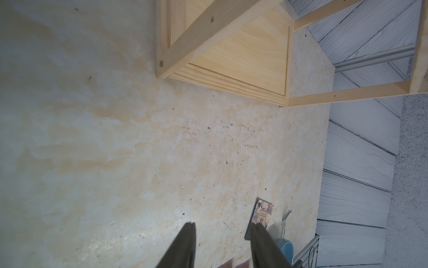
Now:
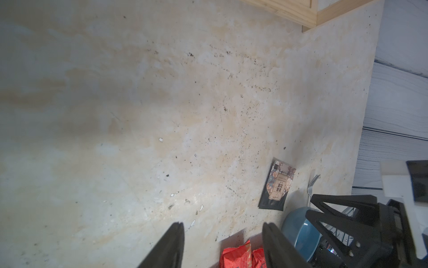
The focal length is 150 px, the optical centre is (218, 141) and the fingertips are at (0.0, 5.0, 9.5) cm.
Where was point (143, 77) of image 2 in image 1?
[178, 145]
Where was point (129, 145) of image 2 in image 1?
[162, 191]
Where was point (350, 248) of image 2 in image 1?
out of view
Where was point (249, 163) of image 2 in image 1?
[239, 202]
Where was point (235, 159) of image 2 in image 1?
[230, 199]
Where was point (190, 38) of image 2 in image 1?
[209, 117]
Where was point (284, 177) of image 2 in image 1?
[265, 212]
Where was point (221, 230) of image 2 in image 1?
[215, 259]
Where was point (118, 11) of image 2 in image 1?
[170, 106]
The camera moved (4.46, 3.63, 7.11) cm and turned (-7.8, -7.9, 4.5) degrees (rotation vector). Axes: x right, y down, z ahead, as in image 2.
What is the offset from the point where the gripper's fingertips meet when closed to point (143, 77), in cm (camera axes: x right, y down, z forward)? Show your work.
Same point in image 1: (178, 145)
Lens distortion: small
Without the rotation = (178, 145) rotated by (7.8, 7.9, -4.5) degrees = (199, 127)
Parallax in x = 199 - 143 = 56 px
Pixels from centre = 199 - 218 = -19 px
Depth = (focal length · move right - pixels from centre · move ahead) / parallax = (150 · 4.46 - (-19) · 7.11) / 56 = (669 - (-135.09)) / 56 = 804.09 / 56 = 14.4 cm
Right of the camera ≈ -7.2 cm
Down from the camera ≈ -5.8 cm
From the fingertips = (right, down, depth) - fingertips = (-7.2, -5.8, 14.4) - (0.0, 5.0, 9.5) = (-7.2, -10.8, 4.9) cm
Between the fingers? no
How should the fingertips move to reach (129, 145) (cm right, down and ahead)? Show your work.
Same point in image 1: (162, 191)
Lens distortion: small
Without the rotation = (162, 191) rotated by (7.8, 7.9, -4.5) degrees = (189, 171)
Parallax in x = 189 - 129 = 60 px
Pixels from centre = 189 - 218 = -29 px
Depth = (focal length · move right - pixels from centre · move ahead) / parallax = (150 · 4.46 - (-29) · 7.11) / 60 = (669 - (-206.19)) / 60 = 875.19 / 60 = 14.6 cm
Right of the camera ≈ -8.8 cm
Down from the camera ≈ 0.3 cm
From the fingertips = (right, down, depth) - fingertips = (-8.8, 0.3, 14.6) - (0.0, 5.0, 9.5) = (-8.8, -4.7, 5.1) cm
Between the fingers? no
